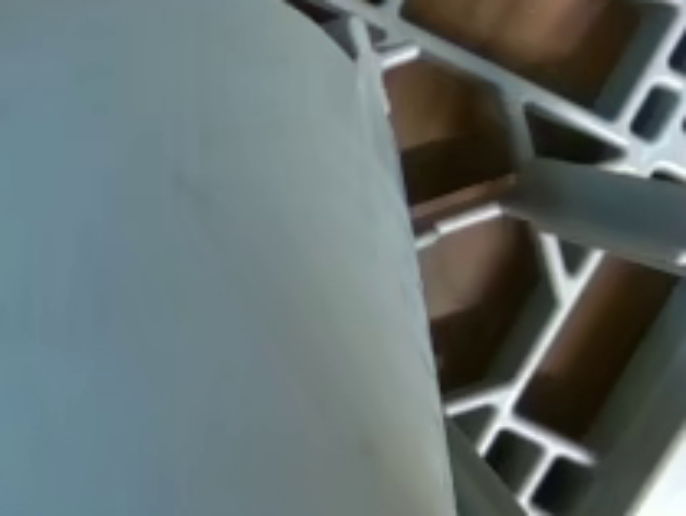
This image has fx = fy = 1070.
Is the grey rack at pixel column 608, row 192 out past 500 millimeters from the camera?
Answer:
No.
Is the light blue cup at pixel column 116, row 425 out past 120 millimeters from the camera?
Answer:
No.
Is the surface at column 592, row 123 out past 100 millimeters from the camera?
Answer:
Yes.
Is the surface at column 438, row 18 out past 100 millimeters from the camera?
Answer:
Yes.
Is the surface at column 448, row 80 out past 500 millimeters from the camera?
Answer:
No.
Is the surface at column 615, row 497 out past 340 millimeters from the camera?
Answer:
No.
